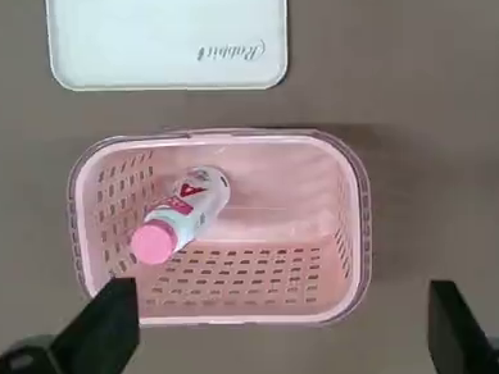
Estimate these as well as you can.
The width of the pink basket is 20 centimetres.
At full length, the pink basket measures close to 30 centimetres.
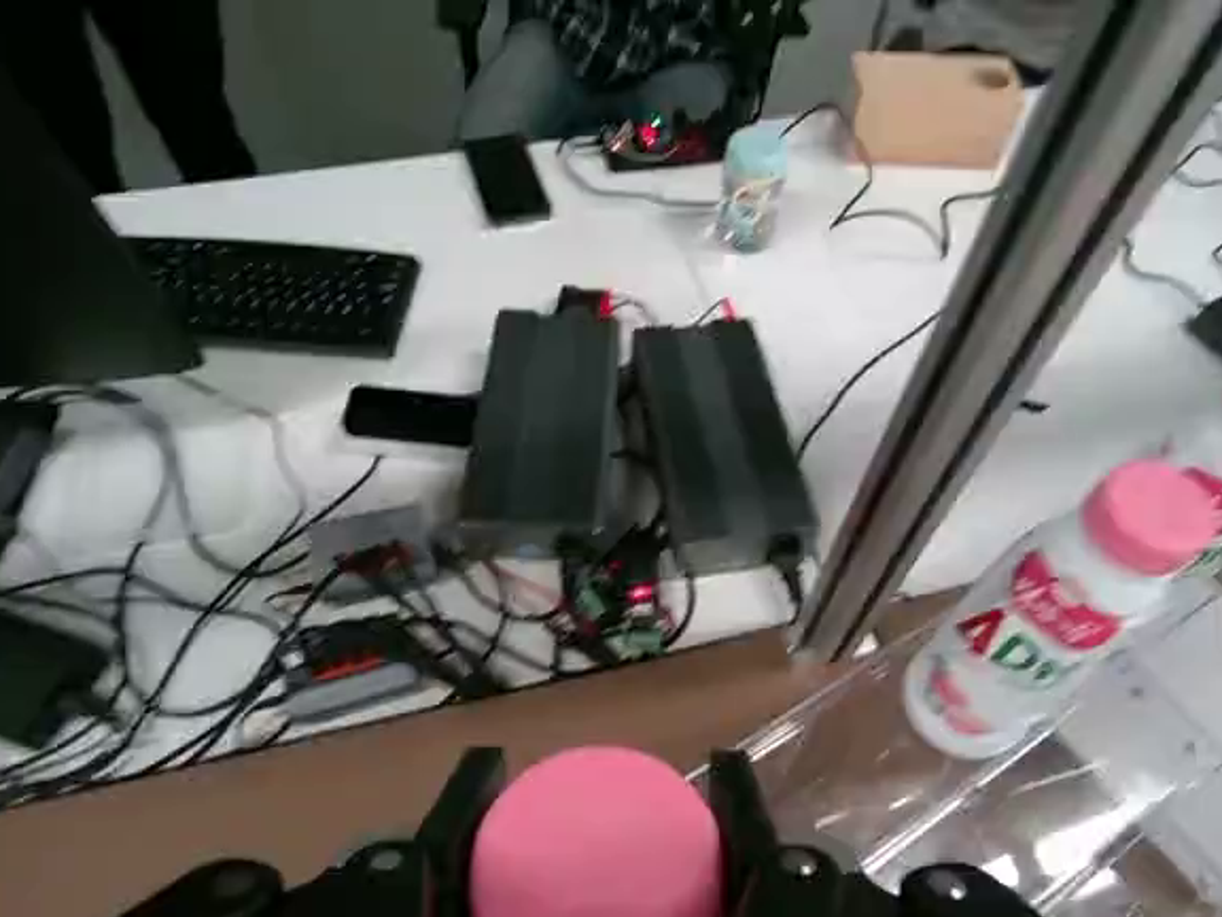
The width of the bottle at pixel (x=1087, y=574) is 5 centimetres.
